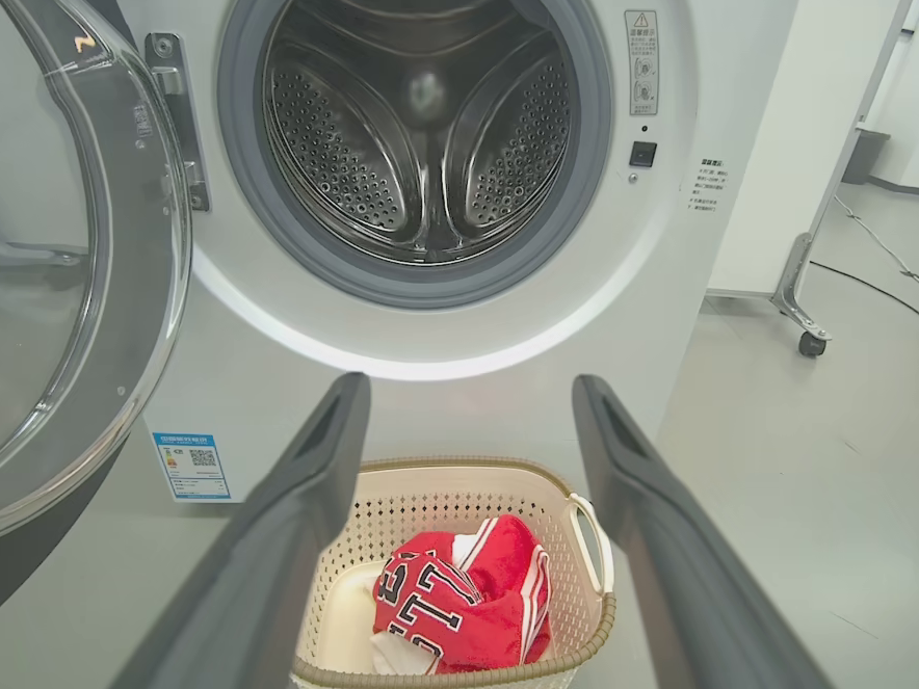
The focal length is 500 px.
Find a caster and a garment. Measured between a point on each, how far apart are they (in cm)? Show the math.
Caster: pixel (809, 344), depth ≈ 112.9 cm
Garment: pixel (463, 583), depth ≈ 45.2 cm
Gap across the image ≈ 80.2 cm
Depth gap = 112.9 − 45.2 = 67.7 cm
Distance = √(gap across the image² + depth gap²) = √(80.2² + 67.7²) = 105.0 cm
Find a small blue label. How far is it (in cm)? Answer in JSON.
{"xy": [190, 456], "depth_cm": 57.2}
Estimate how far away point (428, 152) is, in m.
0.770
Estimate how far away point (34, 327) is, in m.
0.284
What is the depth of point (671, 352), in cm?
54.4
